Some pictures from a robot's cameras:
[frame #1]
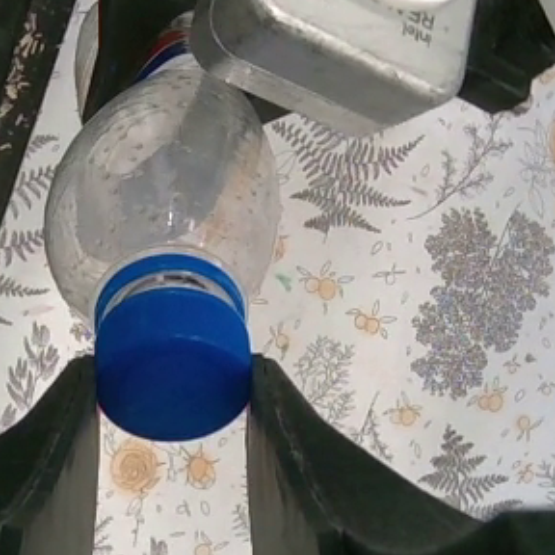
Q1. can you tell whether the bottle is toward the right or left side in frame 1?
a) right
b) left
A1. b

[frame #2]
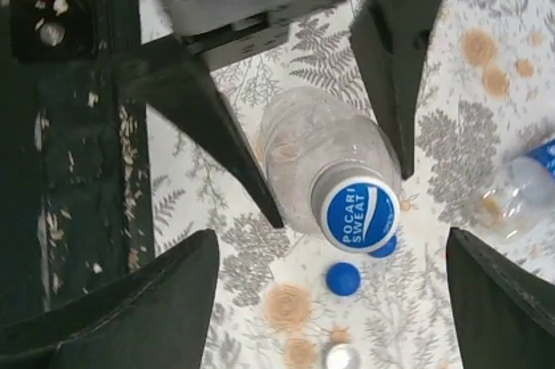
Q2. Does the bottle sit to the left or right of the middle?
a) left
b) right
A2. b

